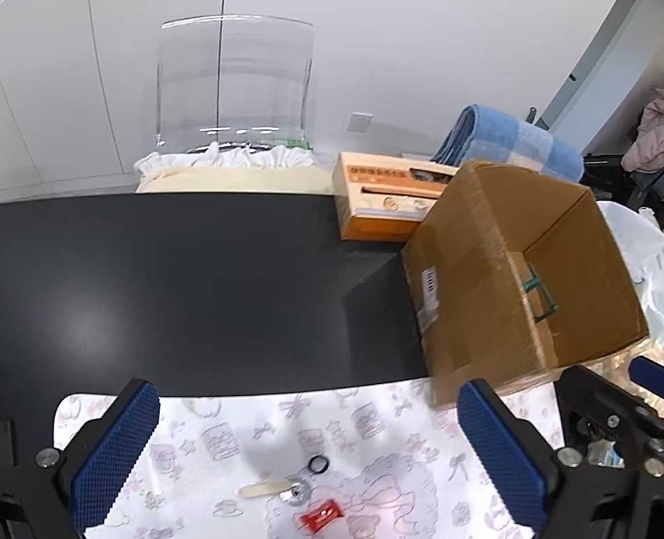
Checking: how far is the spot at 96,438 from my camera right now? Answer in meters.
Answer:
0.070 m
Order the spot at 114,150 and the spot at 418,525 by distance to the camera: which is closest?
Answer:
the spot at 418,525
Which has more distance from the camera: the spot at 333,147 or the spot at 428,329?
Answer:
the spot at 333,147
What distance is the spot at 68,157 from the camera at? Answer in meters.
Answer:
1.065 m
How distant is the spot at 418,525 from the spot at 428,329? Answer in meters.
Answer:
0.264 m
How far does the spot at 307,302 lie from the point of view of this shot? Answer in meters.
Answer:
0.476 m
